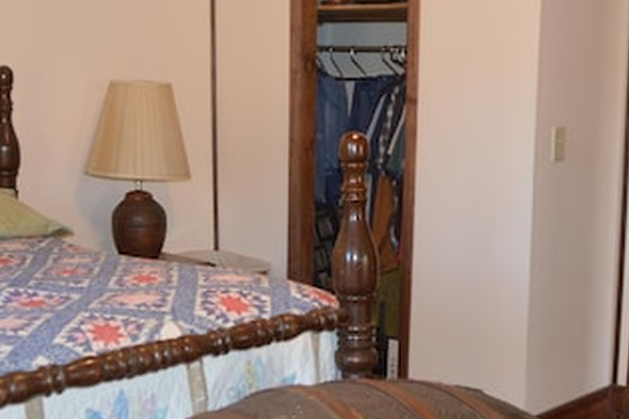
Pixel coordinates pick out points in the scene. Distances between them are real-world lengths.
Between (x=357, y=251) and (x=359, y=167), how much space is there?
0.20 meters

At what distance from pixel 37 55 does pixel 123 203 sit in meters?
0.68

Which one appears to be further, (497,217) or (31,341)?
(497,217)

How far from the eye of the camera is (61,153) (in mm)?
4058

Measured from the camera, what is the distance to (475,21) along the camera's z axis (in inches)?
142

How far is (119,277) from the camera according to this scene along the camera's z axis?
2573mm

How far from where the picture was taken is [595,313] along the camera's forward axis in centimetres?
393

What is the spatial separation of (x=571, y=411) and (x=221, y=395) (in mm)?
2128

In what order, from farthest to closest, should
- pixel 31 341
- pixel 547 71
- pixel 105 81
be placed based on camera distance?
pixel 105 81 → pixel 547 71 → pixel 31 341

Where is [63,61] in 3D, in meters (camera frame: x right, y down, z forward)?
(-1.02, -0.60, 4.02)

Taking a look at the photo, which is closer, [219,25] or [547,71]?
[547,71]

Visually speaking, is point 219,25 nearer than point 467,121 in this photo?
No

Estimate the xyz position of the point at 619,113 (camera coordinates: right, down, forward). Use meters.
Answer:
(1.19, -0.37, 3.92)

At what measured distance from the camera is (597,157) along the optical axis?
3838 millimetres

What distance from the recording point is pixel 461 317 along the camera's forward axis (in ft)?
12.2

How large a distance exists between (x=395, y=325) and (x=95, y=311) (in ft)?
8.00

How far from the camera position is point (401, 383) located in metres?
1.82

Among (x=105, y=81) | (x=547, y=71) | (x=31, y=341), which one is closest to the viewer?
(x=31, y=341)

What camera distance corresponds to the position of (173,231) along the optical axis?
4.52m

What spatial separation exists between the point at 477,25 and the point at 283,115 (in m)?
1.04

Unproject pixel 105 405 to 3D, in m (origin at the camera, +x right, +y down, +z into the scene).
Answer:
(-0.41, 0.38, 1.91)

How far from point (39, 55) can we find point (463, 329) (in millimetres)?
1985

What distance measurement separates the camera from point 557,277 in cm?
369
